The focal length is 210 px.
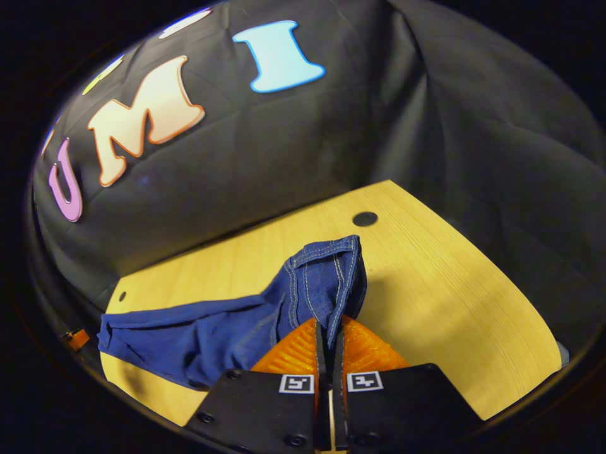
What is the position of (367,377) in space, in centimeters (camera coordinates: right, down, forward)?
(2.3, 6.3, 5.5)

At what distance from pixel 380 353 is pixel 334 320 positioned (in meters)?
0.038

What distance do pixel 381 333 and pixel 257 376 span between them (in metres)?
0.164

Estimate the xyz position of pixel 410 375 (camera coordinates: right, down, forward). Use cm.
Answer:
(4.0, 6.3, 5.1)

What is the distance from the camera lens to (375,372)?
0.188ft

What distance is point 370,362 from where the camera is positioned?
0.236 feet

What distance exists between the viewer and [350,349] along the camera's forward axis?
8.7 cm

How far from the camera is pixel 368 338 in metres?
0.096

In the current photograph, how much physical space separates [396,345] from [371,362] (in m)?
0.122

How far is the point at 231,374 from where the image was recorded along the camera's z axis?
5.9cm

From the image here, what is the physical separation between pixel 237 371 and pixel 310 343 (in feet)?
0.154

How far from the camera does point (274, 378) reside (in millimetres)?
59

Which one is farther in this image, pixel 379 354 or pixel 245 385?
pixel 379 354

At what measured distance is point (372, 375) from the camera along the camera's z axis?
5.6 centimetres

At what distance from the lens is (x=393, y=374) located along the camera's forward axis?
5.4 cm

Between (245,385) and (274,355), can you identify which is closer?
(245,385)
